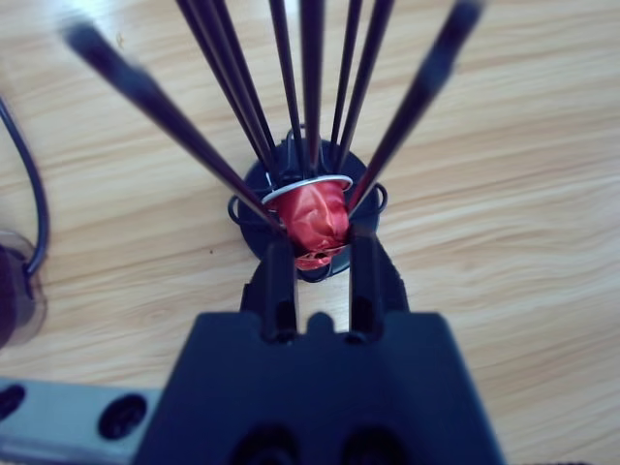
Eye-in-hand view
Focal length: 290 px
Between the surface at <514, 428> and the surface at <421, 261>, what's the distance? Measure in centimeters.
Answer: Around 15.8 cm.
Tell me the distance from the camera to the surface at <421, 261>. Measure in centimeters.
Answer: Around 23.5 cm.
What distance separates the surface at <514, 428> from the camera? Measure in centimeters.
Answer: Around 23.2 cm.
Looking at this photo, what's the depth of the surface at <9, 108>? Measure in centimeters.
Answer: Around 22.5 cm.
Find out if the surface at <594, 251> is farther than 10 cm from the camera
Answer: Yes.
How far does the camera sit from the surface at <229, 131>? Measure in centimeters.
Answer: Around 23.2 cm.
